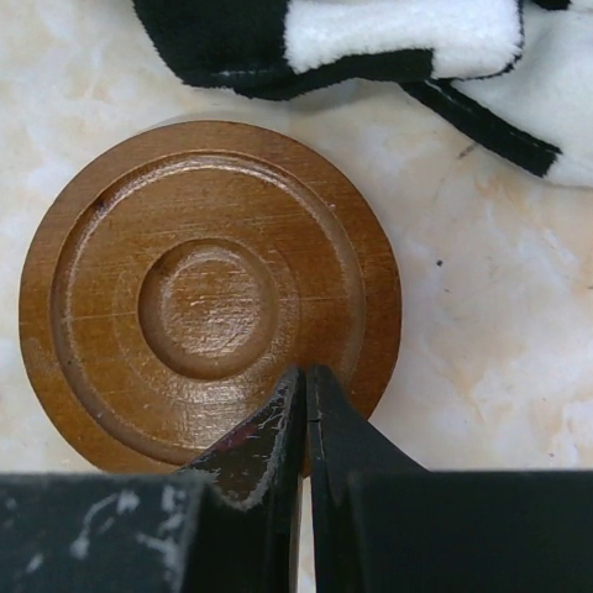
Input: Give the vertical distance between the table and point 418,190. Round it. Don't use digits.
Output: Zero centimetres
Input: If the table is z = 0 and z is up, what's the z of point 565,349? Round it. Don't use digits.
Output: Zero centimetres
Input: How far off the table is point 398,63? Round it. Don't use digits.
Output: Four centimetres
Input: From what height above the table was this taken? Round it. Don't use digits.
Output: Sixteen centimetres
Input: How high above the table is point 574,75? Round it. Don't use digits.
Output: Three centimetres
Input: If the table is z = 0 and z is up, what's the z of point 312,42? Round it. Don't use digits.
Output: Three centimetres
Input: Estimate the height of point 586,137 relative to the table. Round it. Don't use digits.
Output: Two centimetres
